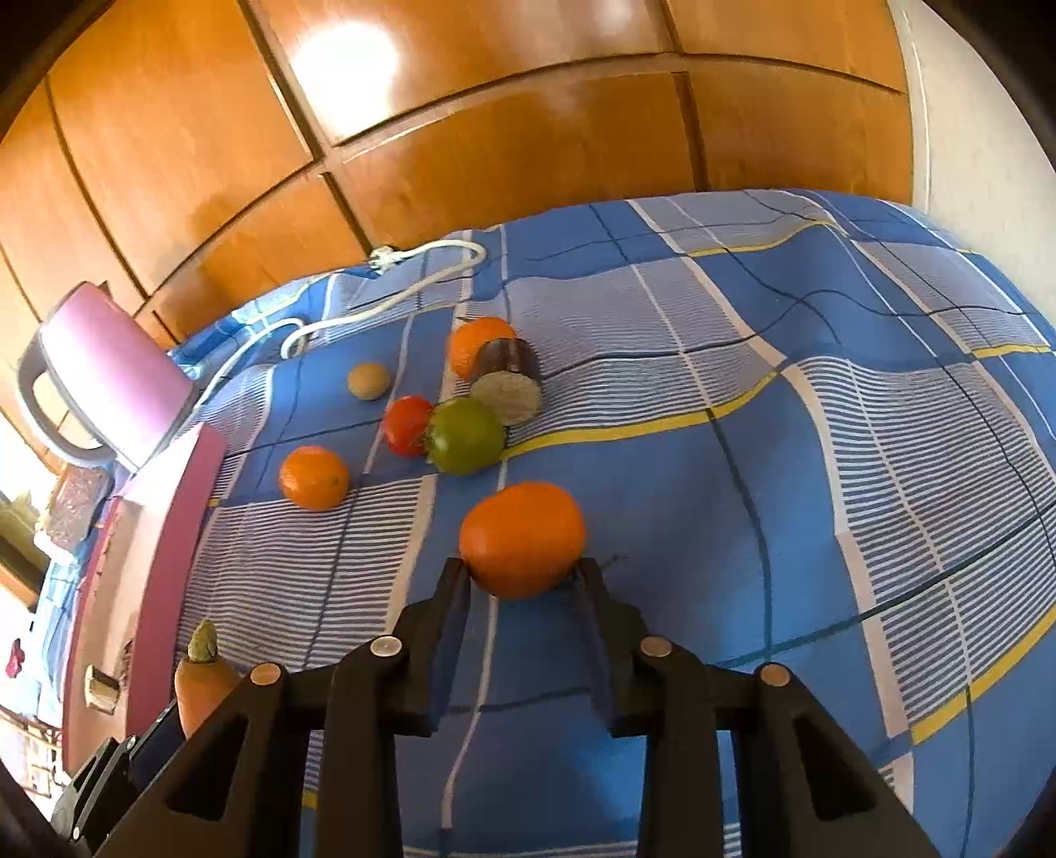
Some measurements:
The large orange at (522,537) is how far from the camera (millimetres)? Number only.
106
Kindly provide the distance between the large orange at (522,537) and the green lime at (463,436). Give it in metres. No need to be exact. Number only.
0.07
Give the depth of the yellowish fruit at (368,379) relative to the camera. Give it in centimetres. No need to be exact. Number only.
24
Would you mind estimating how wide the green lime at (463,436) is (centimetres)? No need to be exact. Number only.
3
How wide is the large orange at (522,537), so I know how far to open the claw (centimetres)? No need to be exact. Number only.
4
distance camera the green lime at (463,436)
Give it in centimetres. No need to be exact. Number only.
17
